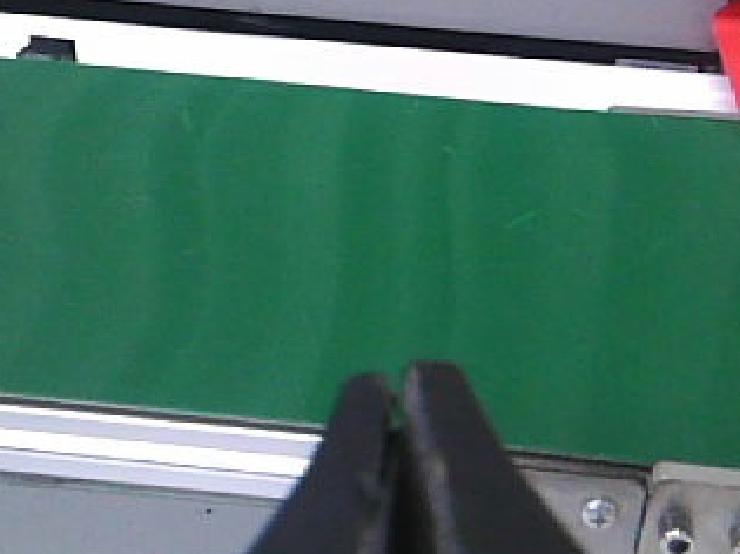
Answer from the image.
distant one of point (266,113), point (454,461): Point (266,113).
point (287,505) depth estimate: 90 mm.
point (351,221) camera depth: 311 mm.
point (419,109) z distance from camera: 360 mm.
